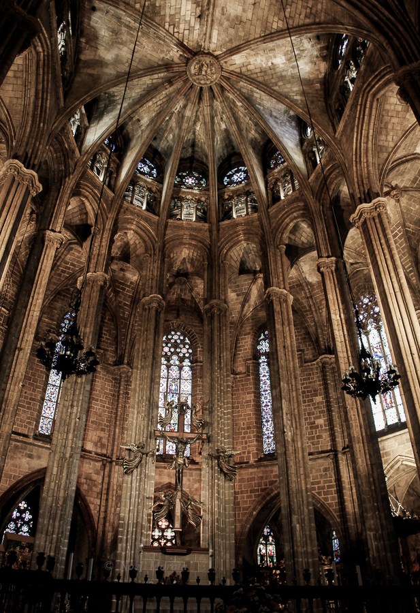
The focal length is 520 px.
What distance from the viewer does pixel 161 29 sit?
1803cm

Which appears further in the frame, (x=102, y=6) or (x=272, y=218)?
(x=272, y=218)

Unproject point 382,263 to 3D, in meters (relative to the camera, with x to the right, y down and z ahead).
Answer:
(4.49, -1.13, 13.51)

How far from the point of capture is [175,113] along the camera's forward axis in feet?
70.6

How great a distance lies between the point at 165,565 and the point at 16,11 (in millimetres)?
13994

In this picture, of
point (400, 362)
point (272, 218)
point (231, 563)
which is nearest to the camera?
point (400, 362)

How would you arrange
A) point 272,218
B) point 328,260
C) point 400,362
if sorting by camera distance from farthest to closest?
point 272,218 > point 328,260 > point 400,362

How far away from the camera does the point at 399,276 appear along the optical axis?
13.0 m

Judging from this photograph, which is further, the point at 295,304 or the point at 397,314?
the point at 295,304

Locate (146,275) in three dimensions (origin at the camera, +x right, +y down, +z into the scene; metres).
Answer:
(-2.45, -1.19, 19.88)

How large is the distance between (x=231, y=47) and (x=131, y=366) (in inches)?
530

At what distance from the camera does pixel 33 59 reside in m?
14.8

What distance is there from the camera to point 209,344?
59.6 ft

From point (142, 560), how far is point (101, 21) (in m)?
17.0

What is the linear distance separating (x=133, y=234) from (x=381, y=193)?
32.0 ft

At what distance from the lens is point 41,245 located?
15.6 m

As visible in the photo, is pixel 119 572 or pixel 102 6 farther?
pixel 102 6

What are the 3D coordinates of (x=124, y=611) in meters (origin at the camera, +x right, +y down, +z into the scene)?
(-2.15, 7.71, 13.10)

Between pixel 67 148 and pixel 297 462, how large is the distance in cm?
1261

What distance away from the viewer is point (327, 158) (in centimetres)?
1817

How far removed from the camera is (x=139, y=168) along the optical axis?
72.5 feet

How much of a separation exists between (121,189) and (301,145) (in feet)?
24.0

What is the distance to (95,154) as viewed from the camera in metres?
19.8
